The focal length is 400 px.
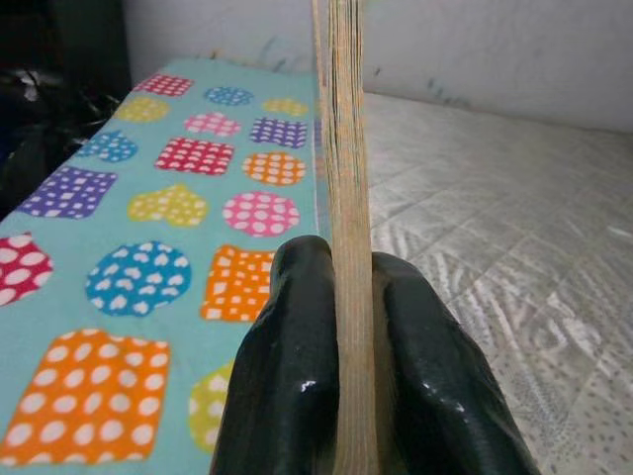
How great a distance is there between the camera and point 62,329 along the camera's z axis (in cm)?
43.8

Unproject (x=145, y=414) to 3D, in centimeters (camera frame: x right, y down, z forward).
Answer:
(-16.6, 16.8, 38.1)

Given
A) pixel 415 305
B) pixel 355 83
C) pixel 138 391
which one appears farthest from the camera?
pixel 138 391

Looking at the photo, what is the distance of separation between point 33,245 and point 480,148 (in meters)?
0.984

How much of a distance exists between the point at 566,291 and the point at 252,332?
70.0 cm

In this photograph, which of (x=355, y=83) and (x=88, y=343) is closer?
(x=355, y=83)

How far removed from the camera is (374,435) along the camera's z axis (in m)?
0.068

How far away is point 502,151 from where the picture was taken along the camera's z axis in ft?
3.517

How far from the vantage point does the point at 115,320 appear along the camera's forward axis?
45.8 cm

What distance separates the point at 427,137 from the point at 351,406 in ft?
3.512

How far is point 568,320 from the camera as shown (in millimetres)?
584

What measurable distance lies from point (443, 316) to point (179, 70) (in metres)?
1.198

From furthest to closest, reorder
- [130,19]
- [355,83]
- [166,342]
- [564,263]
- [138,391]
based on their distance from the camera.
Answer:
1. [130,19]
2. [564,263]
3. [166,342]
4. [138,391]
5. [355,83]

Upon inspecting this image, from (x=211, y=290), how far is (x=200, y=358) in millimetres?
101

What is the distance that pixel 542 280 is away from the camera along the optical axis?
2.137 feet

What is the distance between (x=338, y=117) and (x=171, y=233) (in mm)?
544

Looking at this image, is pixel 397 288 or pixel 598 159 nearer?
pixel 397 288

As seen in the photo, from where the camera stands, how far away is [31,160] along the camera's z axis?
0.809 meters

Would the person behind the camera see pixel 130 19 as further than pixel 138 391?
Yes

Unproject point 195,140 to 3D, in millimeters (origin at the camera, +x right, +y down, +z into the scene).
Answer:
(-255, -197, 818)

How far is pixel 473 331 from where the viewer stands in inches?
21.08

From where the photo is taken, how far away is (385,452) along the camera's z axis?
67mm

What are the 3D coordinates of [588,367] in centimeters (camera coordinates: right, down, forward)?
(34.5, 16.8, 51.9)
